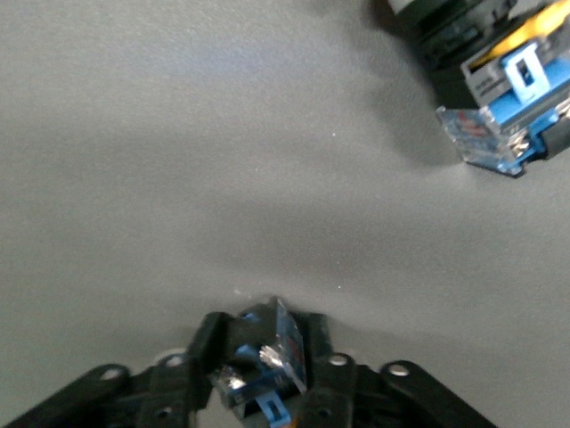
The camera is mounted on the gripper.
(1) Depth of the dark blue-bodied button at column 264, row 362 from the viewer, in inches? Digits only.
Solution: 5.0
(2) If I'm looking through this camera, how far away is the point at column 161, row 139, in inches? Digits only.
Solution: 5.3
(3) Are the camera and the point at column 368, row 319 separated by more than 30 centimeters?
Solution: Nope
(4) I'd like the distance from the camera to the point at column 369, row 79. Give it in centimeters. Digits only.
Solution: 12.5
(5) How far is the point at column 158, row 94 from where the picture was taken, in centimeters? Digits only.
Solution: 12.9
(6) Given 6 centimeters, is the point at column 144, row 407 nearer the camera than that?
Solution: Nope
